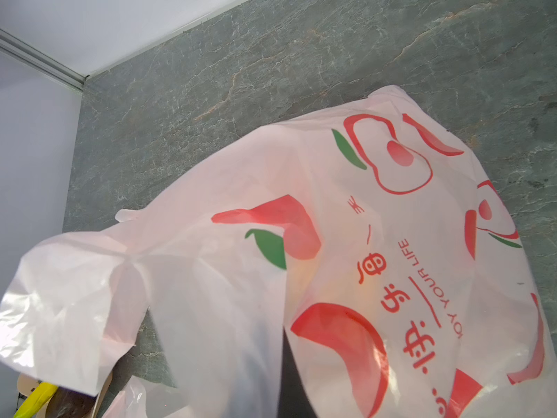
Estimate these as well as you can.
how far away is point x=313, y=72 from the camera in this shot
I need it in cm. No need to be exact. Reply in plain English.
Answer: The z-distance from the camera to point x=313, y=72 is 34 cm.
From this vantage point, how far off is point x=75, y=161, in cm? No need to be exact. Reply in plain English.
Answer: From where the picture was taken, point x=75, y=161 is about 57 cm away.
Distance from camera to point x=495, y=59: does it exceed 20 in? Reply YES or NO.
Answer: NO
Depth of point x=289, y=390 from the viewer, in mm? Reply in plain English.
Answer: In camera coordinates, point x=289, y=390 has a depth of 64 mm.
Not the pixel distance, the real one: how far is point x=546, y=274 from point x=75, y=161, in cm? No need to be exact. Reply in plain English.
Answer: The real-world distance between point x=546, y=274 and point x=75, y=161 is approximately 85 cm.
